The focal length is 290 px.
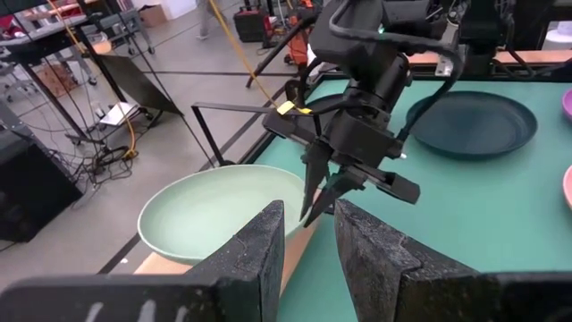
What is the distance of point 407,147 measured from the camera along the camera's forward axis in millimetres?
525

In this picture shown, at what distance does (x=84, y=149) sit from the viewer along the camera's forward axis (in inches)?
106.99

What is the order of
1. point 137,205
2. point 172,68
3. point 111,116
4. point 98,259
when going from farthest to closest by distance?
point 172,68 → point 111,116 → point 137,205 → point 98,259

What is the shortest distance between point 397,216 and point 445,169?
0.13 meters

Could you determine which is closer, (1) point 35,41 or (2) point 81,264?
(2) point 81,264

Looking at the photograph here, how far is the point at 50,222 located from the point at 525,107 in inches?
107.73

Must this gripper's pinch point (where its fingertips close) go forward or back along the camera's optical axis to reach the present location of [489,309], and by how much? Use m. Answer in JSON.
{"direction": "back", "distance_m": 0.072}

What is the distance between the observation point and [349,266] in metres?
0.09

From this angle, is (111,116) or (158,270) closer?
(158,270)

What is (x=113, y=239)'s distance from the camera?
182.0 cm

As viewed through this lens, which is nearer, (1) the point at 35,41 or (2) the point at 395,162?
(2) the point at 395,162

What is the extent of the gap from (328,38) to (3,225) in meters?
2.57

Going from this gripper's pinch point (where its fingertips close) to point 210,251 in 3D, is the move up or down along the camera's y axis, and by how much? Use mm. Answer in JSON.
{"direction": "down", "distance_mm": 73}

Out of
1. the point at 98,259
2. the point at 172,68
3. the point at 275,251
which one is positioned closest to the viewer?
the point at 275,251

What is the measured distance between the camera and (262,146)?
0.60m

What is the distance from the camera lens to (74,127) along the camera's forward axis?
2.73 meters

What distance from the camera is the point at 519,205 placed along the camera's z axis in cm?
39.0

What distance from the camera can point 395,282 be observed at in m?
0.06

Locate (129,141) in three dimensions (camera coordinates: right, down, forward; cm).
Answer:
(-154.3, -21.2, 278.8)

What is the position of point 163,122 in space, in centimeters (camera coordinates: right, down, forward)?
(-129.2, -42.9, 297.6)

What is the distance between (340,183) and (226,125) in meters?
2.25

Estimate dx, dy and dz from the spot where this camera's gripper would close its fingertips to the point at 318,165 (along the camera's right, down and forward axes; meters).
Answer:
(0.022, -0.018, 0.199)

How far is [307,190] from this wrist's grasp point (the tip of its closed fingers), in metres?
0.21

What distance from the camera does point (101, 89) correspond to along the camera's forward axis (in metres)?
3.45

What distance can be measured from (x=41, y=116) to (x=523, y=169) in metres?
4.26

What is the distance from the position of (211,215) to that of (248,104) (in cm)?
219.0

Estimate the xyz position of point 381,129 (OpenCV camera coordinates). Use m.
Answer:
(0.086, -0.032, 0.267)
